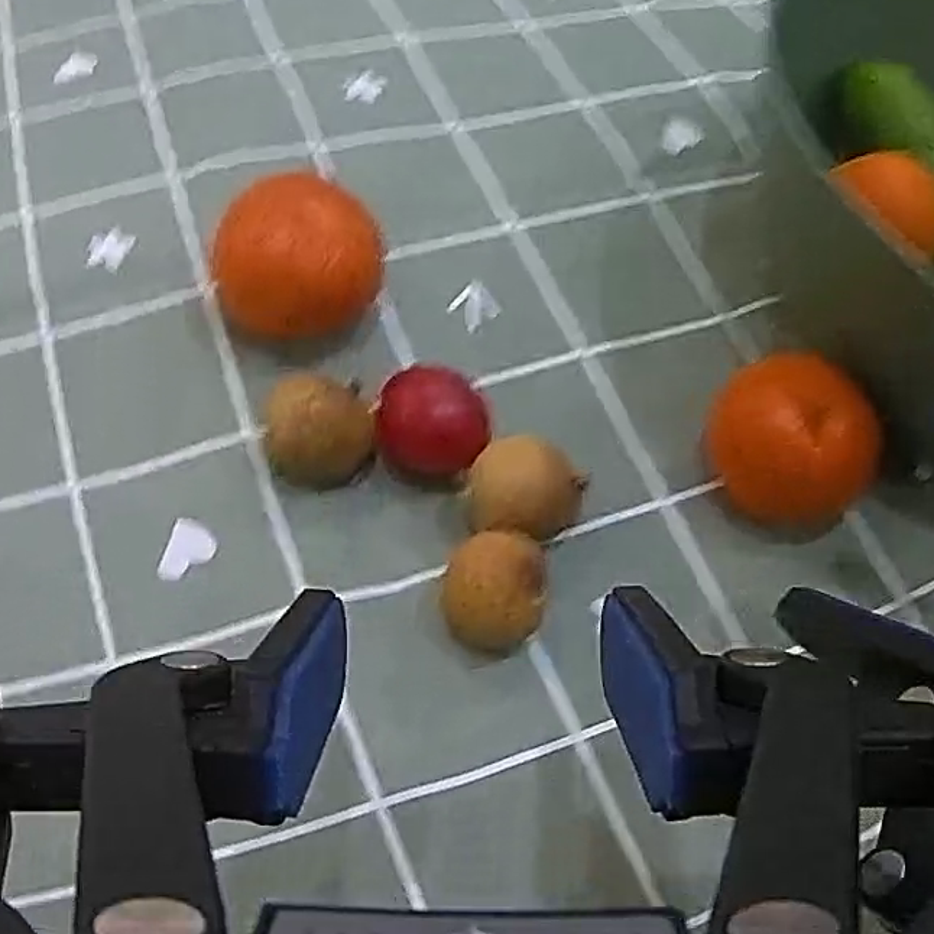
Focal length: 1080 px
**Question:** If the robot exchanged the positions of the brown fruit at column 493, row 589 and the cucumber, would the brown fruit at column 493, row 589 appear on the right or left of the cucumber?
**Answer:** Right.

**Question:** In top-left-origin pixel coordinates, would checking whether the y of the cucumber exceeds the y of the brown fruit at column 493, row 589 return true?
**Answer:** No.

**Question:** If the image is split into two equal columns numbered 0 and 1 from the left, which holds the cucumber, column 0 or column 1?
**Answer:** Column 1.

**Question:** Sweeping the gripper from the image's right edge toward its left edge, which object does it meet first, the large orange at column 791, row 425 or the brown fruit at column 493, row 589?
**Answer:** The large orange.

